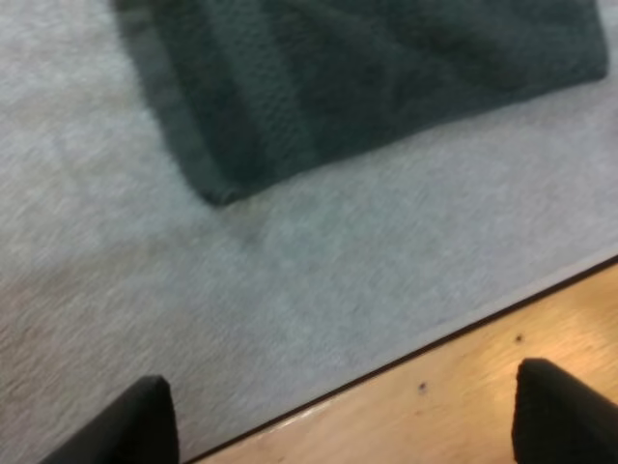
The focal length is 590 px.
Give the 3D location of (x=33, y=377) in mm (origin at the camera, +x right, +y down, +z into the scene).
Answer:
(-133, 62, 273)

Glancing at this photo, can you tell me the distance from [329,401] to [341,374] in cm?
1.5

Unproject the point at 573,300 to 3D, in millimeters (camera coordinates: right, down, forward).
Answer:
(154, 35, 363)

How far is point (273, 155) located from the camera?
0.31 m

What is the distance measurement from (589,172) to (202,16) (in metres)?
0.25

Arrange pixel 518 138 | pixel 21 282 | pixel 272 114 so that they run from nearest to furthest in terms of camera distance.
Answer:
pixel 21 282 → pixel 272 114 → pixel 518 138

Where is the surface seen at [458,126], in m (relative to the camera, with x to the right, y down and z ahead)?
(0.080, -0.068, 0.347)

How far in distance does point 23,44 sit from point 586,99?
0.32 meters

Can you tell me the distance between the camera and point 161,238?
295 millimetres

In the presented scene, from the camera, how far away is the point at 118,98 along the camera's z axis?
0.29 metres

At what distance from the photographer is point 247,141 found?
1.018 feet

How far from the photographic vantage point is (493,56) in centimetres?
35.6

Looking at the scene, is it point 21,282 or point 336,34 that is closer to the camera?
point 21,282

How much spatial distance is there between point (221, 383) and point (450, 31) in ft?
0.78

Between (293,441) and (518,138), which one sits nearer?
(293,441)

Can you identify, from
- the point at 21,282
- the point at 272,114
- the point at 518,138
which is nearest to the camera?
the point at 21,282

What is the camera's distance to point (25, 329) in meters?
0.27

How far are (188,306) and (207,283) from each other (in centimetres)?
1.5

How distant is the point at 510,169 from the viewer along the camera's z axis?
356 mm

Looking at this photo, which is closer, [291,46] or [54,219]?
[54,219]

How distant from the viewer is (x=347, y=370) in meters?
0.32

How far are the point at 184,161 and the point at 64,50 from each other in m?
0.08

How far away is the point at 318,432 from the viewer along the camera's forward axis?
0.31 m
